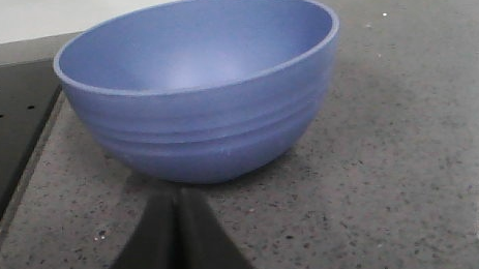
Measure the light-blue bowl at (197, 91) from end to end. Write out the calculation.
Actual size ≈ 12.2 cm
Endpoints: (76, 112), (331, 69)
Size in the image = √((331 − 76)² + (112 − 69)²) = 259 px
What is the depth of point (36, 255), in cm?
24.1
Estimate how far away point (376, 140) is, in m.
0.283
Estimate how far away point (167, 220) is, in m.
0.097
